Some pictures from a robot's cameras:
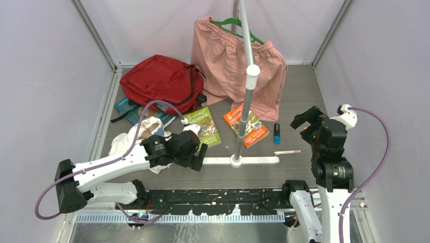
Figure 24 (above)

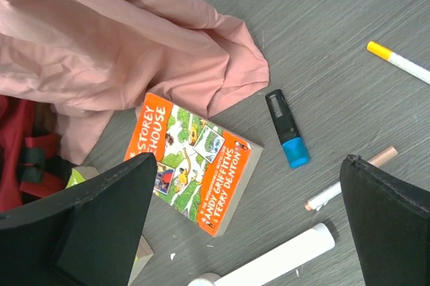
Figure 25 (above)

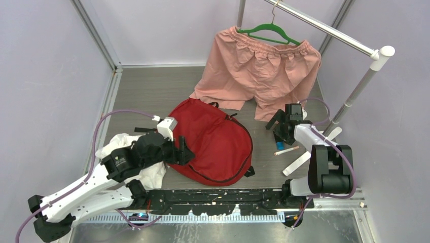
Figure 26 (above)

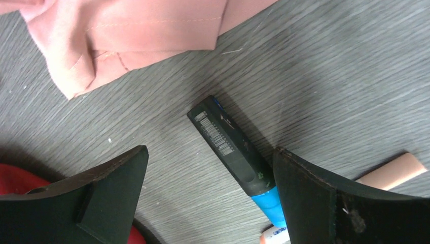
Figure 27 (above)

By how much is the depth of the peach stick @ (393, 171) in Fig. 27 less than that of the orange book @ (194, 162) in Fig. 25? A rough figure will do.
31 centimetres

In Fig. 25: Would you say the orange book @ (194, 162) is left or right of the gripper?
Left

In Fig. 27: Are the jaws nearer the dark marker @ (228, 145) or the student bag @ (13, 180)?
The dark marker

